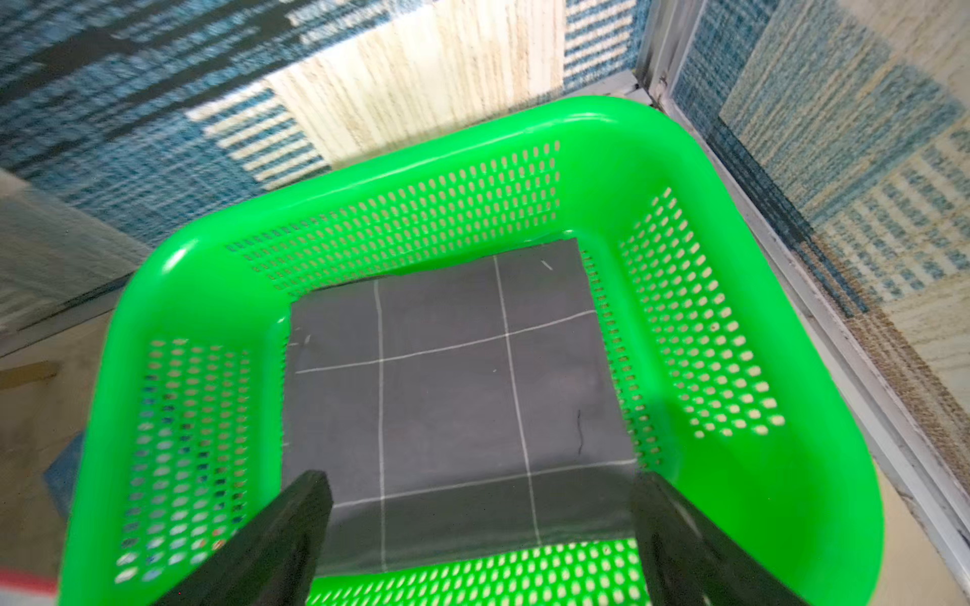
alignment offset from the gripper axis to the basket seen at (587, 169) (m; use signs: + is right and down) = 0.076, -0.057
fingertip-to-cloth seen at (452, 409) distance (m) = 0.142
the basket depth along approach from the fingertips (m) = 0.196
